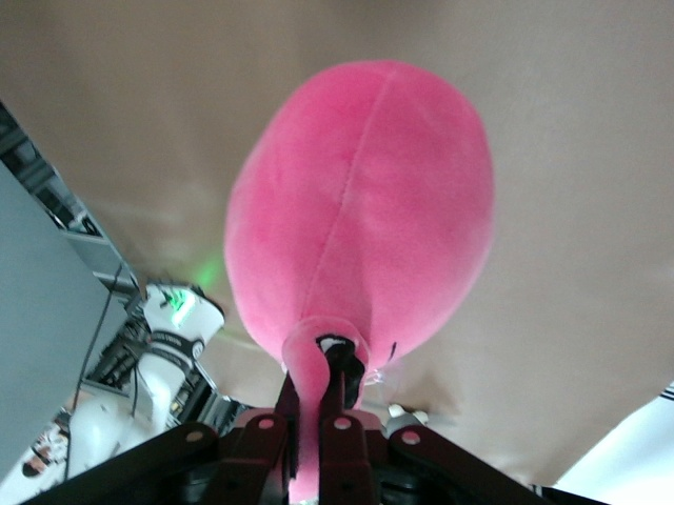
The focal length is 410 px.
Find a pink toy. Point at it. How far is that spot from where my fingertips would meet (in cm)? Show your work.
Where the fingertips would meet: at (314, 411), depth ≈ 16.4 cm
Pink toy: at (359, 237), depth ≈ 15.9 cm
Forward = object depth - fingertip depth = 15.9 - 16.4 = -0.5 cm
Right of the fingertips ≈ 1.8 cm
Down from the fingertips ≈ -7.0 cm
Straight-line distance = √(forward² + right² + down²) = √((-0.5)² + 1.8² + (-7.0)²) = 7.2 cm
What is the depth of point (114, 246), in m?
0.985
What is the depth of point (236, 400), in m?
1.658
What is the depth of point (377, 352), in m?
0.163
